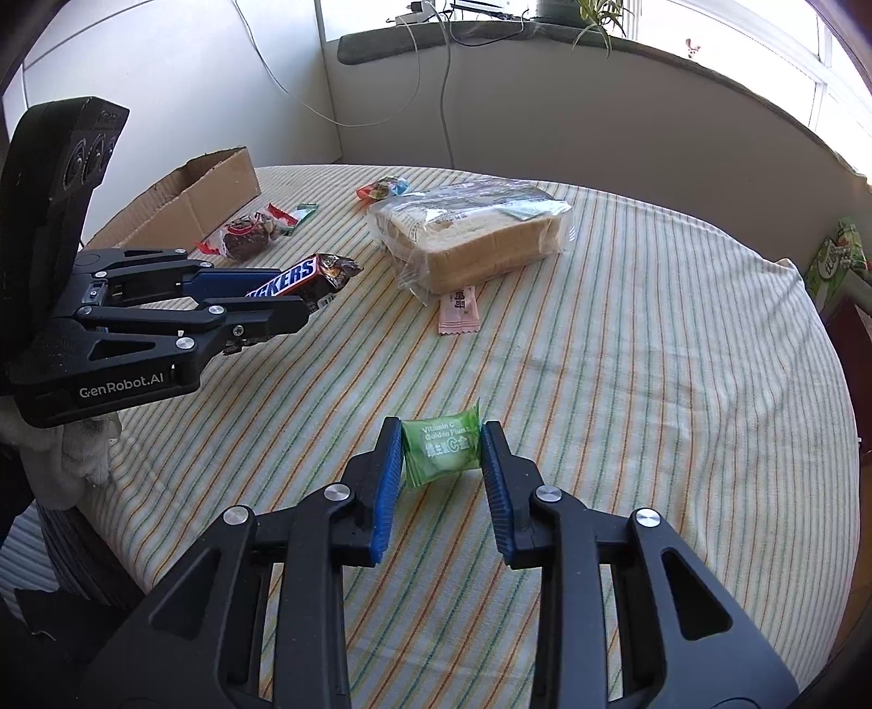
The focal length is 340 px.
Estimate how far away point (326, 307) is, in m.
0.200
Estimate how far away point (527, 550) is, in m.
0.061
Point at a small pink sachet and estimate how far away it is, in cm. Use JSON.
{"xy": [459, 311], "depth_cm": 18.6}
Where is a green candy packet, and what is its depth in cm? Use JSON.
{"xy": [443, 453], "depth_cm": 11.7}
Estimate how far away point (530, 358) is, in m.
0.163
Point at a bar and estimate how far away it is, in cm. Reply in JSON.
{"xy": [289, 278], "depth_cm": 15.5}
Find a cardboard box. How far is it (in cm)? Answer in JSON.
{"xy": [191, 202], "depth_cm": 24.4}
